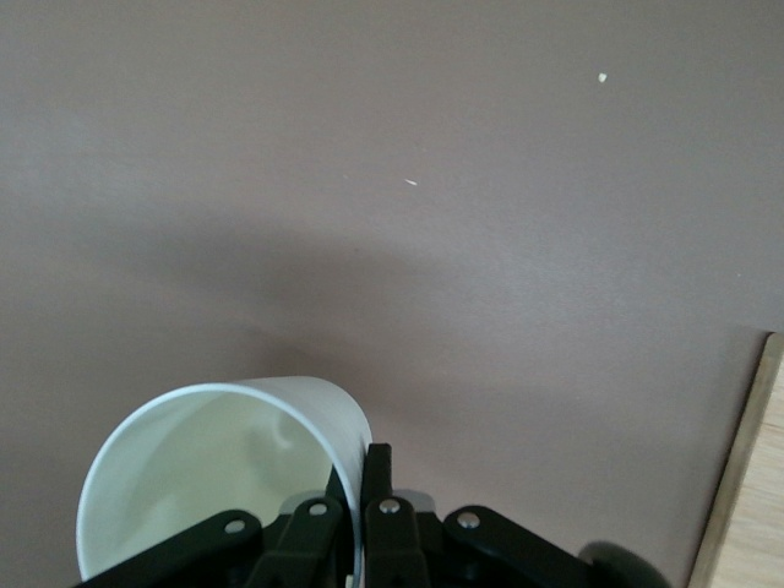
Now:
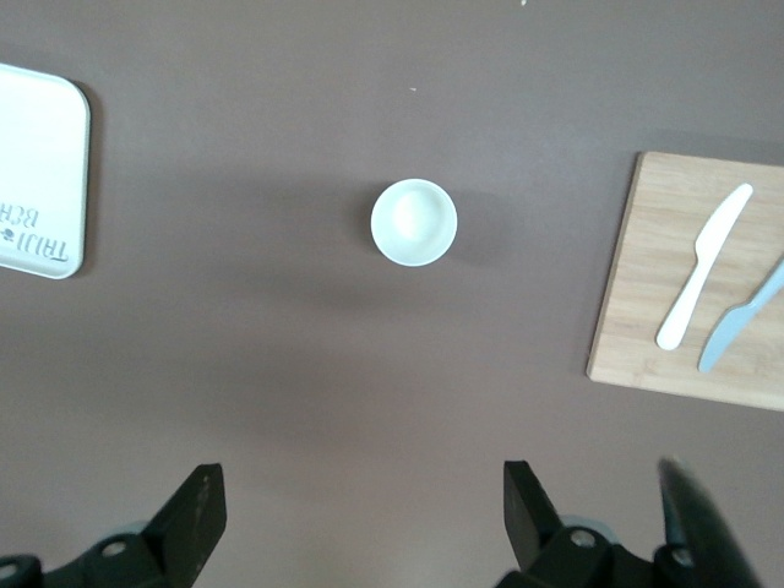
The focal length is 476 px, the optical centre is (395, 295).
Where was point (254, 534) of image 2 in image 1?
out of view
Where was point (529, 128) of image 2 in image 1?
[593, 271]
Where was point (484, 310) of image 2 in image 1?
hidden
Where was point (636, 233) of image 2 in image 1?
[763, 469]
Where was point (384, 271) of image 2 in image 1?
hidden
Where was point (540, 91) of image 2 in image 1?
[616, 214]
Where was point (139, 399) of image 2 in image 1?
out of view
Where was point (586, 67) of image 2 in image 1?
[692, 187]
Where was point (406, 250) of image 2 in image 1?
hidden
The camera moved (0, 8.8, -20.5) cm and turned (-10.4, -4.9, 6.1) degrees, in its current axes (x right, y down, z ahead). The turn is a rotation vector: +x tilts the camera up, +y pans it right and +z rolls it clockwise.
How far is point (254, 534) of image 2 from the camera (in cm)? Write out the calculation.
In image 1: out of view, so can't triangulate
Depth by eye ≈ 61.3 cm
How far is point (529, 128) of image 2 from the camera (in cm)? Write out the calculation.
In image 1: (593, 271)
Lens distortion: small
Corrected for the turn = (593, 271) rotated by (10.4, 4.9, -6.1) degrees = (641, 155)
Disparity in x = 641 − 529 = 112 px
Pixels from centre = 641 − 395 = 246 px
Depth = (focal length × move right − pixels from centre × move ahead) ÷ disparity = (476 × 0 − 246 × (-20.5)) ÷ 112 = (0 − (-5043)) ÷ 112 = 5043 ÷ 112 = 45.0 cm
